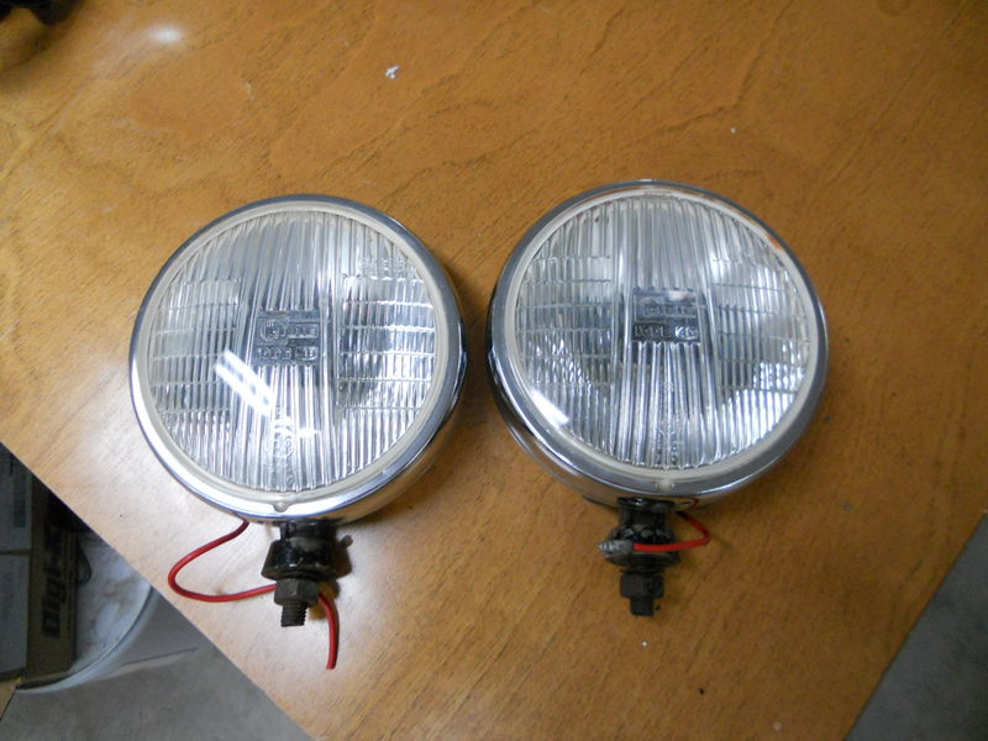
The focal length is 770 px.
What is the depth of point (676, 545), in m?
0.345
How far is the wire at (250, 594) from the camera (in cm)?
38.5
